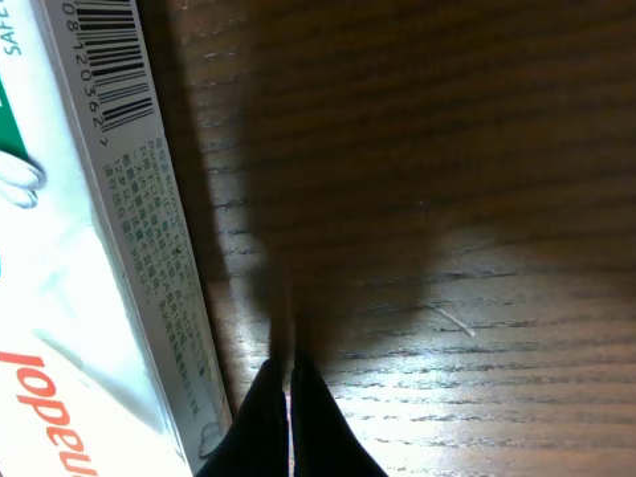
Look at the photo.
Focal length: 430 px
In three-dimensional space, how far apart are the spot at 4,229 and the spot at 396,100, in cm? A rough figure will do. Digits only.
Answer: 6
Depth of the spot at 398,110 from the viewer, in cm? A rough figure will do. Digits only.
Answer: 7
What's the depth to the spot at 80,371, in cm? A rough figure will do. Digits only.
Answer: 7
